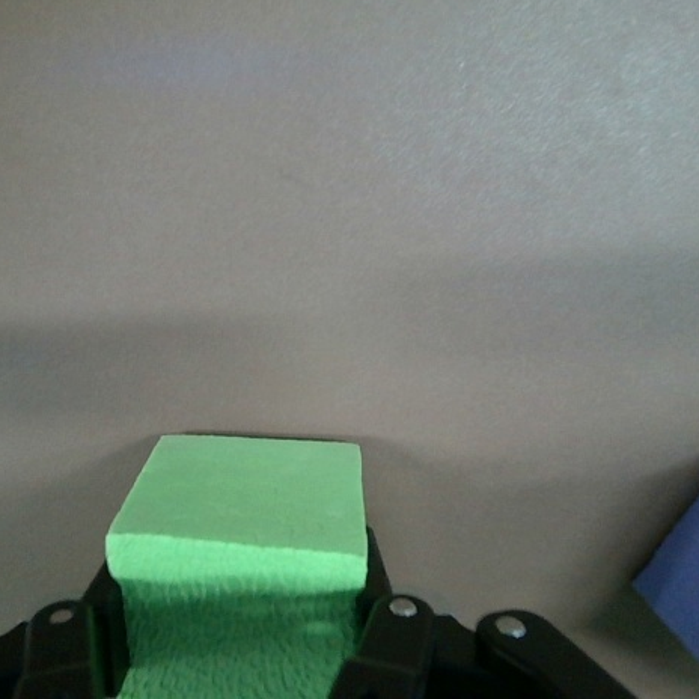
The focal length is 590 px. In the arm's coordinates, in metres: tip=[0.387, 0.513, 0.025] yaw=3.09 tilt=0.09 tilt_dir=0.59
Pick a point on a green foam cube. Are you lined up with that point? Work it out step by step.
Green foam cube: at (240, 580)
Where the gripper would land: (248, 552)
Gap right in the picture ≈ 0.003 m
Gap up in the picture ≈ 0.016 m (as if seen from straight overhead; perspective puts the point's pixel below the landing spot)
Picture right, in the arm's axes = (cos(yaw), sin(yaw)) = (cos(3.09), sin(3.09)) = (-0.999, 0.052)
Picture up, in the arm's axes = (-sin(yaw), cos(yaw)) = (-0.052, -0.999)
Move = gap right · picture right + gap up · picture up = 0.003 · (-0.999, 0.052) + 0.016 · (-0.052, -0.999) = (-0.004, -0.016) m
Target = tip + move = (0.387, 0.513) + (-0.004, -0.016) = (0.383, 0.497) m
Distance to move = √((-0.004)² + (-0.016)²) = 0.016 m
Lined up (within 0.02 m)? 0.016 < 0.02, so yes
